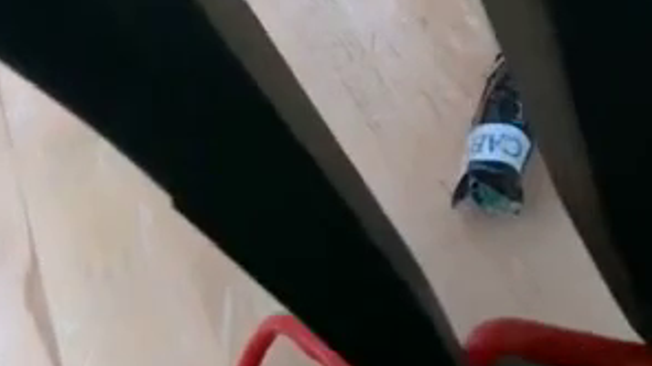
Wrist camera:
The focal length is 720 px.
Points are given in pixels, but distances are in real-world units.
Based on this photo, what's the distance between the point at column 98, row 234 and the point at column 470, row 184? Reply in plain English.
Somewhere around 11.3cm.

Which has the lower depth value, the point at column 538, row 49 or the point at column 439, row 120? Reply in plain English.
Closer: the point at column 538, row 49

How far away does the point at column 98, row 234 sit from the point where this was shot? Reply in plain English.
Roughly 21.6cm.

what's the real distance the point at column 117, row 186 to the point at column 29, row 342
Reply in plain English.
Somewhere around 5.1cm.

